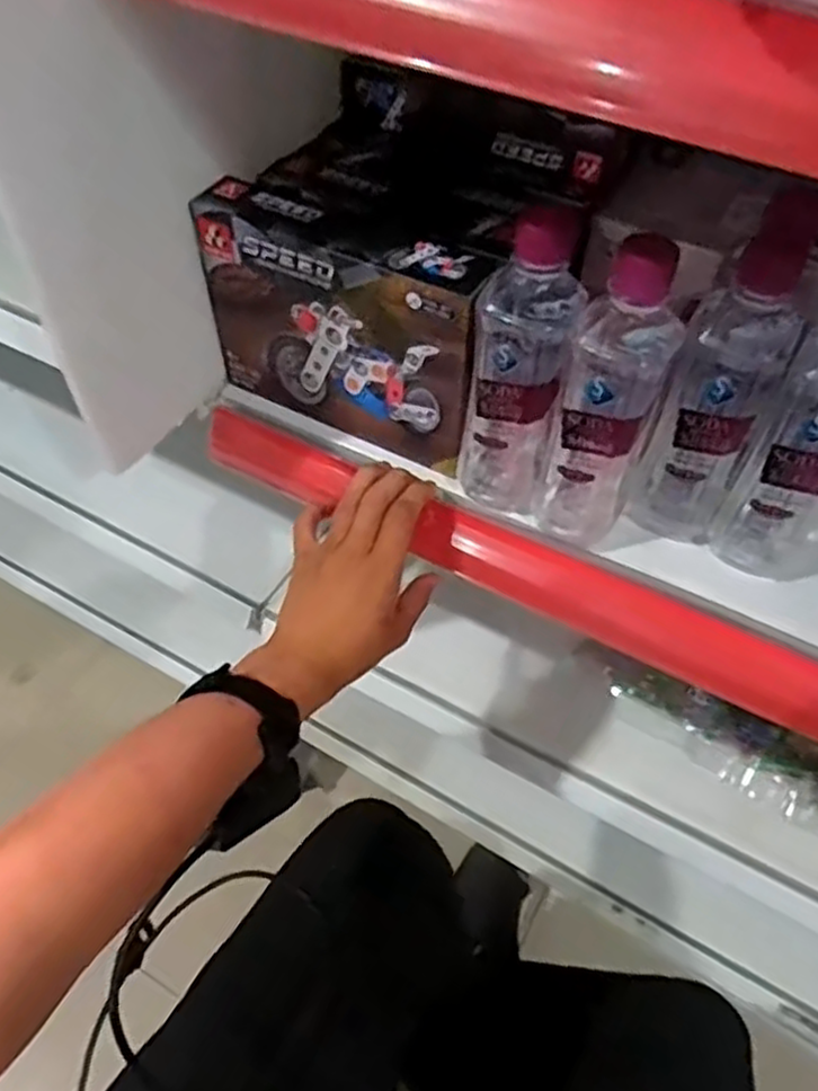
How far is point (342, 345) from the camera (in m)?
0.518
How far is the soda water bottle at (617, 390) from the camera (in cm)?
46.3
